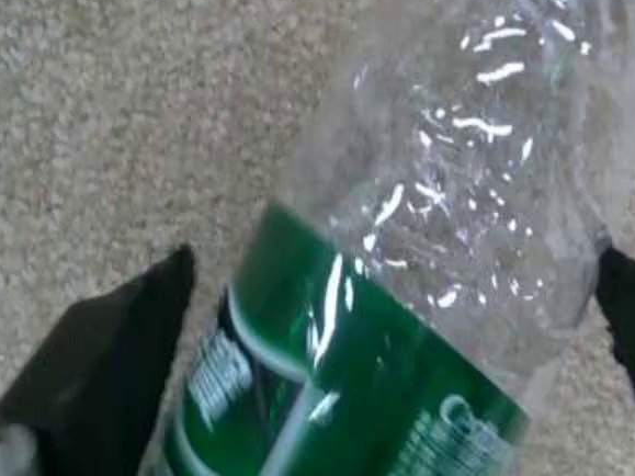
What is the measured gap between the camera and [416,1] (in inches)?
4.86

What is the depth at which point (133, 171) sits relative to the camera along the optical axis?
0.423 ft

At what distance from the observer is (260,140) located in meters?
0.130

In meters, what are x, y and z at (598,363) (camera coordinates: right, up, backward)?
(0.077, -0.026, -0.141)

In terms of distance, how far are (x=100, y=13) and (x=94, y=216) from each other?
0.035 m

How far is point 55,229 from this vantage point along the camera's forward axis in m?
0.129

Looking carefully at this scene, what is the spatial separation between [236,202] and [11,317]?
0.057 metres

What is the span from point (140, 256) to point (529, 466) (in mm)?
111

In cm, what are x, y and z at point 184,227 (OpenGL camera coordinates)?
(-3.2, 0.2, -13.1)

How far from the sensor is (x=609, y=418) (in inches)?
5.62

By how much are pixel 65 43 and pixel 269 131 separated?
48 millimetres

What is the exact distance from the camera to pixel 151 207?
0.130 meters

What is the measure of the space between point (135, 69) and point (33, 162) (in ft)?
0.094

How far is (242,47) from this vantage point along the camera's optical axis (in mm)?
128

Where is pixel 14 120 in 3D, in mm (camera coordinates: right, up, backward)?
(-69, 20, -127)

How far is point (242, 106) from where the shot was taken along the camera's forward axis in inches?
5.08

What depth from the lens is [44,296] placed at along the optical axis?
0.131 meters
